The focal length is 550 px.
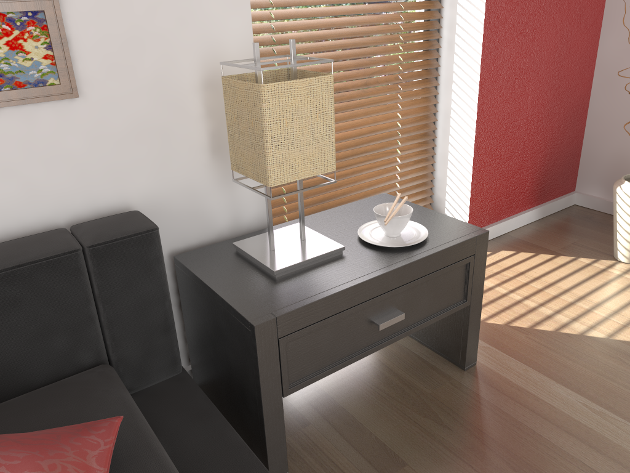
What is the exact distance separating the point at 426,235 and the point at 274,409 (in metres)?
0.56

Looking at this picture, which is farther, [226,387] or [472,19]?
[472,19]

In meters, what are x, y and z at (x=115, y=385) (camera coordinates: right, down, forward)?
(-0.39, 0.29, 1.08)

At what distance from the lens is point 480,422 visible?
1372 mm

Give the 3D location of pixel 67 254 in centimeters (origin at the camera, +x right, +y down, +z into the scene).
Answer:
(-48, 3, 105)

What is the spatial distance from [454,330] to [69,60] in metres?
1.17

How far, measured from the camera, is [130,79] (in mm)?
1200

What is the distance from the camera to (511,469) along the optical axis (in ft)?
4.05

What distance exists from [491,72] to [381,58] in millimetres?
438

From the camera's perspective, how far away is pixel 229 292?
117 centimetres

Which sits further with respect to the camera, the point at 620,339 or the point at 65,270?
the point at 620,339

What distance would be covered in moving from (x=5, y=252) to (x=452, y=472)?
105 centimetres

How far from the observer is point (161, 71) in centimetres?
124

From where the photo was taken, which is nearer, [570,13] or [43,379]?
[43,379]

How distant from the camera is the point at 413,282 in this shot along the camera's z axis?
1.29m

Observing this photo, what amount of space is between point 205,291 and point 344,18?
1095mm

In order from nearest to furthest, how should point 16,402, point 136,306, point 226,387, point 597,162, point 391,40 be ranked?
1. point 16,402
2. point 136,306
3. point 226,387
4. point 391,40
5. point 597,162

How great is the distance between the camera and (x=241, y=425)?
4.16ft

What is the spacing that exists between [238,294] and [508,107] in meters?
1.52

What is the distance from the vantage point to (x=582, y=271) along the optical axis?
6.77 feet

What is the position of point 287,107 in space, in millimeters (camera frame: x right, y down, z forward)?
(-56, -262, 1108)

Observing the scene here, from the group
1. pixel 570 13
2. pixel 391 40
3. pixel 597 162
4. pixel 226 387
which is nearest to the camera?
pixel 226 387

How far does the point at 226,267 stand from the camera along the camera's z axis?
1.28 metres
